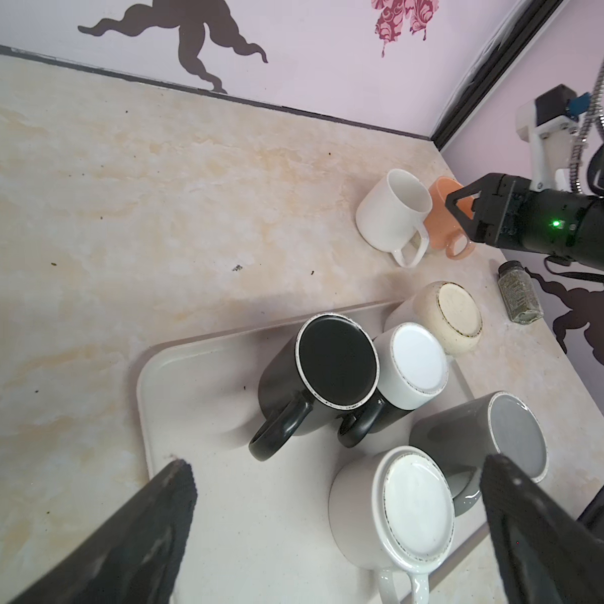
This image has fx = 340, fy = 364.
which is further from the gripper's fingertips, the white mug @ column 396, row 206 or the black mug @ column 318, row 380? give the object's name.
the white mug
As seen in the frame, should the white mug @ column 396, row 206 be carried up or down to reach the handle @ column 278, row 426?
down
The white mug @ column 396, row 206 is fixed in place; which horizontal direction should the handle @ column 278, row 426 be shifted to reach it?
right
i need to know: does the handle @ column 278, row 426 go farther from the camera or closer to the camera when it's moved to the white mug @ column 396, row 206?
farther
